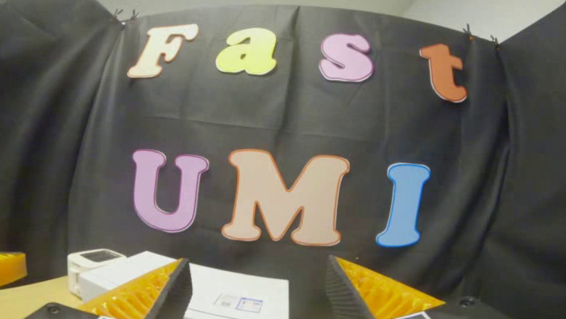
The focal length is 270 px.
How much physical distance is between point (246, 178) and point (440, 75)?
0.825 m

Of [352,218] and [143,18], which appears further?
[143,18]

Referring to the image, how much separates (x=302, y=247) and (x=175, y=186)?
46.9cm

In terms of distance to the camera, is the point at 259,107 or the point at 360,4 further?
the point at 360,4

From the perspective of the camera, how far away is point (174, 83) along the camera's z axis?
2.857 feet

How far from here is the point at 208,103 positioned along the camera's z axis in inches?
33.55

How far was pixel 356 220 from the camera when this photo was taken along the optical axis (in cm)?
76.9

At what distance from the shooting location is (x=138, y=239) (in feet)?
2.521

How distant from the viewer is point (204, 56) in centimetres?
88.9

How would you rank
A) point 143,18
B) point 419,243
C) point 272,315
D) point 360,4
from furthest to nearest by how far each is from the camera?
point 360,4, point 143,18, point 419,243, point 272,315

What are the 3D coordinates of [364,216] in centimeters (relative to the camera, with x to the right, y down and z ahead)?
(26.0, 20.3, 77.1)

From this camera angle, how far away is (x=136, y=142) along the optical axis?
2.710ft

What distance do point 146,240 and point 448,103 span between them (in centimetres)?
121.0

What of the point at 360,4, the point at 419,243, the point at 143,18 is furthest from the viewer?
the point at 360,4

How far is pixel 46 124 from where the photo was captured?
0.659m

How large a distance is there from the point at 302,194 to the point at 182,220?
0.402 meters

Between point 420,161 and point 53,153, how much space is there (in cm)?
133.4

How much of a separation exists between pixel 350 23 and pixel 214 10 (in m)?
0.590

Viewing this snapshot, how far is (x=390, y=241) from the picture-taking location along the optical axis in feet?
2.487

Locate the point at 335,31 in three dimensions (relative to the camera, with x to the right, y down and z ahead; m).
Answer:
(0.215, -0.556, 0.884)

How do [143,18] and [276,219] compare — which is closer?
[276,219]

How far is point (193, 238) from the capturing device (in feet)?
2.553

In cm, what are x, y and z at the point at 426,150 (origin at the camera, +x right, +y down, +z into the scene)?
(49.0, -3.0, 78.9)
